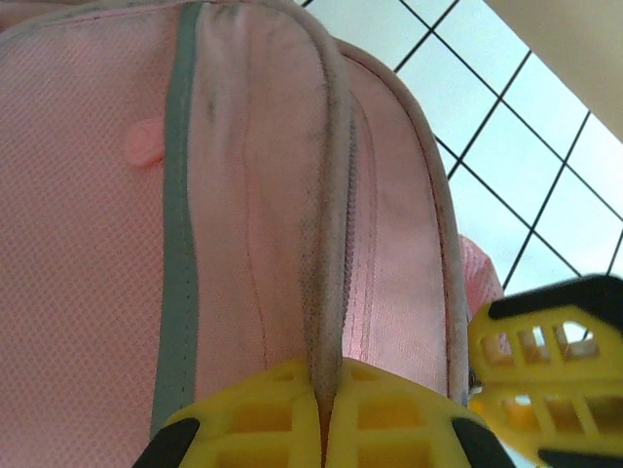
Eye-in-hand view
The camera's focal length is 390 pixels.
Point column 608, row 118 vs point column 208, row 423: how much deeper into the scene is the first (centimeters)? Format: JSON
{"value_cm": 42.4}
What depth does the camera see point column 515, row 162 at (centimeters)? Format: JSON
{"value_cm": 38.6}
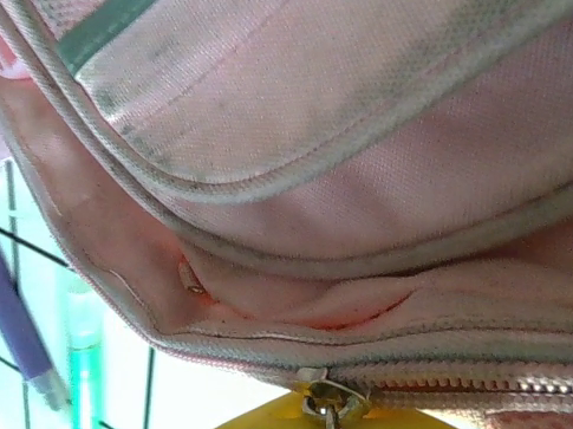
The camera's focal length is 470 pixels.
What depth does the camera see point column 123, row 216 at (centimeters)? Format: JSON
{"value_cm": 13.5}
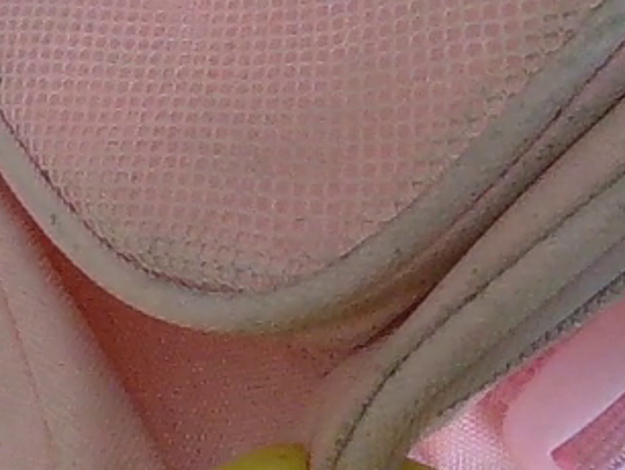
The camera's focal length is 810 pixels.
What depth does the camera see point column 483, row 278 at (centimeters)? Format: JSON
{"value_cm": 8.0}
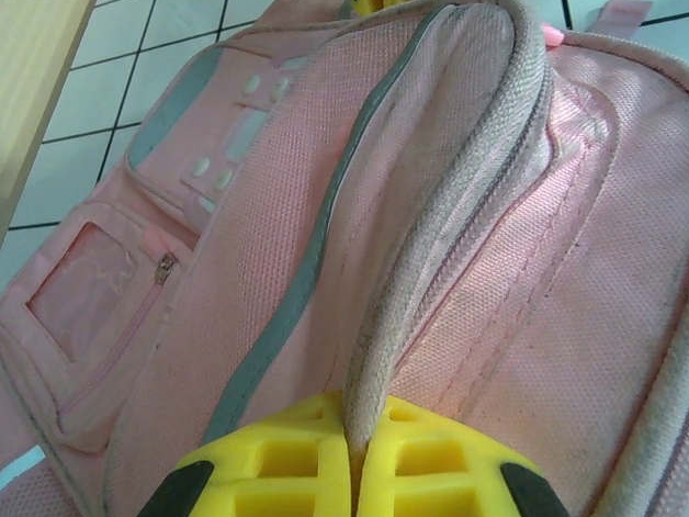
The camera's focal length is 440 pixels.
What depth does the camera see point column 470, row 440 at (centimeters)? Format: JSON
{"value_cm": 7.3}
